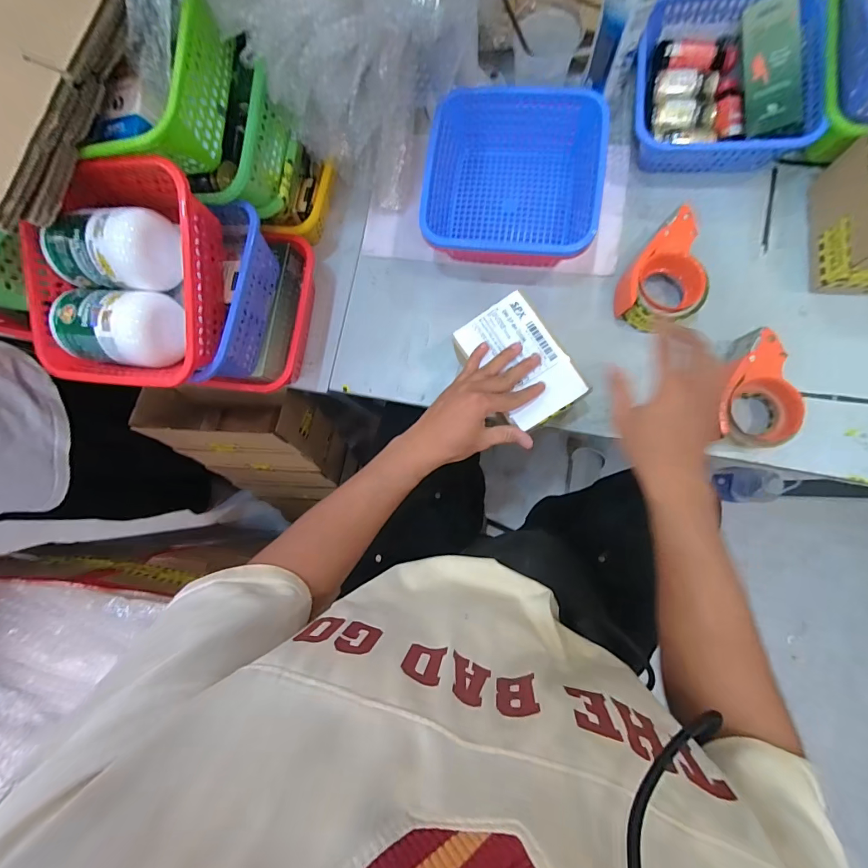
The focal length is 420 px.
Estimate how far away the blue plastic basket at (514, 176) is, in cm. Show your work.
Edges: (422, 176), (604, 176)
True size ≈ 24.9 cm
Size in the image = 604 - 422 = 182 px
Depth = focal length · true size / size in the image = 420 · 24.9 / 182 = 57.5 cm
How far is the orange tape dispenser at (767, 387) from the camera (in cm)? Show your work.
Edges: (764, 327), (764, 447)
True size ≈ 14.9 cm
Size in the image = 447 - 327 = 120 px
Depth = focal length · true size / size in the image = 420 · 14.9 / 120 = 52.1 cm
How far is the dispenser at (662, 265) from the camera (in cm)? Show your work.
Edges: (696, 217), (615, 318)
True size ≈ 16.8 cm
Size in the image = √((696 - 615)² + (318 - 217)²) = 129 px
Depth = focal length · true size / size in the image = 420 · 16.8 / 129 = 54.7 cm
